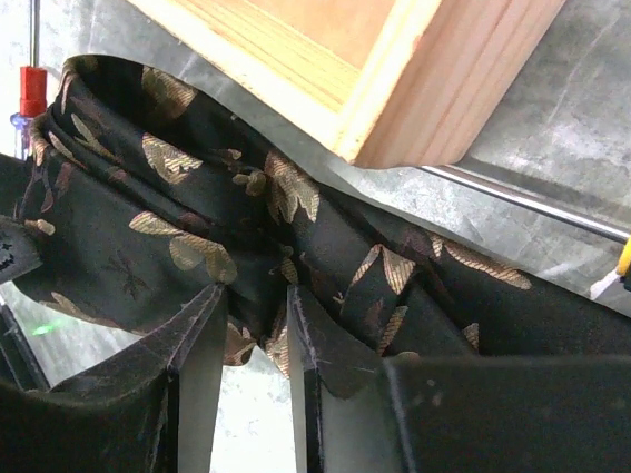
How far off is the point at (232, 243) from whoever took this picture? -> 0.134 metres.
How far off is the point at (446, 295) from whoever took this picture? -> 0.119 metres.
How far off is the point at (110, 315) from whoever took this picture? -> 0.144 metres.
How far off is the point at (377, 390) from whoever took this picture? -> 0.038 metres.
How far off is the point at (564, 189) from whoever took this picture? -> 0.107 metres.
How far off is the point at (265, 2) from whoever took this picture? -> 0.146 metres.
